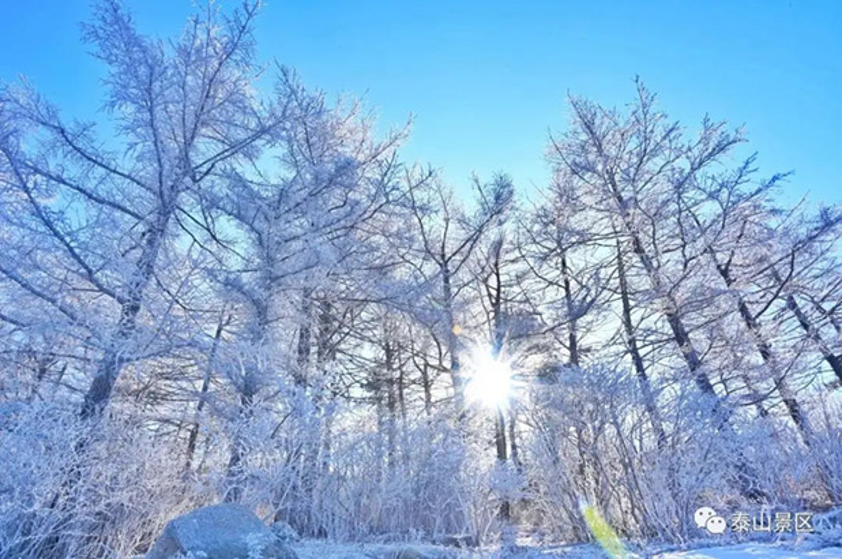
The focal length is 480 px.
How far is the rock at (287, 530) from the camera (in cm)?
523.4
